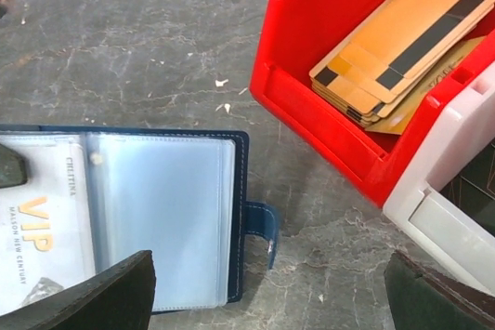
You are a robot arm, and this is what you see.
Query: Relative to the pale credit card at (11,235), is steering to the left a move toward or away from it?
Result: Toward
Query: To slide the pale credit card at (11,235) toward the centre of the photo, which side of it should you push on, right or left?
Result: Left
